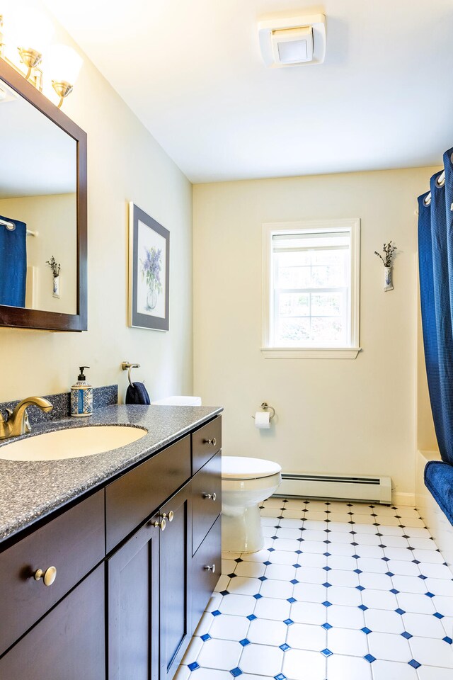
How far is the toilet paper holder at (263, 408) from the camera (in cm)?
344.3
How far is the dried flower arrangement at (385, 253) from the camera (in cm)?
324.4
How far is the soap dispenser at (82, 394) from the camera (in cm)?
177.7
